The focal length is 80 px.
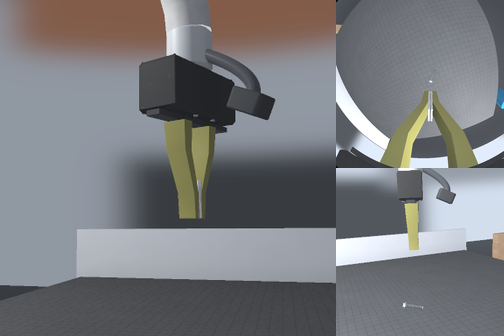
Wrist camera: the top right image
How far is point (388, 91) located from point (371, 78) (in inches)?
3.81

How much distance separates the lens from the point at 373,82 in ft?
0.99

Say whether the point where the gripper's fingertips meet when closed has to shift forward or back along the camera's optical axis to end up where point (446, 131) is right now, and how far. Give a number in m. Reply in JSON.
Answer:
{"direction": "back", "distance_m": 0.064}

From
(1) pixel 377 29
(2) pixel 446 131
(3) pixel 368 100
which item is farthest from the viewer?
(3) pixel 368 100

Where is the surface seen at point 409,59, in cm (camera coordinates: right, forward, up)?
(-3.5, 24.2, 8.0)

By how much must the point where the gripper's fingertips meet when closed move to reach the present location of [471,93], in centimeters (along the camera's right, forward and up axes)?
(18.9, 13.8, -1.6)

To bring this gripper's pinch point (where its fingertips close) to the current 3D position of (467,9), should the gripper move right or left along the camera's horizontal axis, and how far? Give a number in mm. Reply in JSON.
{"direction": "right", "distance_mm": 131}

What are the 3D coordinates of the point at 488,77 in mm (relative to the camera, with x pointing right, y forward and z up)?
(271, 218, 28)

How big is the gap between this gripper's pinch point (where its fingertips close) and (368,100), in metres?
0.39

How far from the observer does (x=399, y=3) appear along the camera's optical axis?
0.16 m

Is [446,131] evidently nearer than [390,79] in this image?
Yes

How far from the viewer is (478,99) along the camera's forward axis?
266mm

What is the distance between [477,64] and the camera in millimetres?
210

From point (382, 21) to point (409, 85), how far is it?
0.883 ft

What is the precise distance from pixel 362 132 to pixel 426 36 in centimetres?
66.5

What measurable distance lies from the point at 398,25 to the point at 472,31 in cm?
24.3

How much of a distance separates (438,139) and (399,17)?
7.422ft

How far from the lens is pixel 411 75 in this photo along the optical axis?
0.870 ft

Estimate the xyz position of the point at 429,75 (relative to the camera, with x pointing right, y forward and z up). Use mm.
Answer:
(30, 256, 28)

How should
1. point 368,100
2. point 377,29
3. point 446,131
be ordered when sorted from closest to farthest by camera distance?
point 446,131, point 377,29, point 368,100

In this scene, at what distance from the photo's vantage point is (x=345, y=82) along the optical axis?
34.7cm

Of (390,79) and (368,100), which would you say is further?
(368,100)

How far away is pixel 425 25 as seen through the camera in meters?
0.19

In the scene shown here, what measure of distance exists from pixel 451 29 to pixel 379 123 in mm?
642

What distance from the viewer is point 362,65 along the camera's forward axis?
0.28 meters

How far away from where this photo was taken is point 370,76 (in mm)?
293
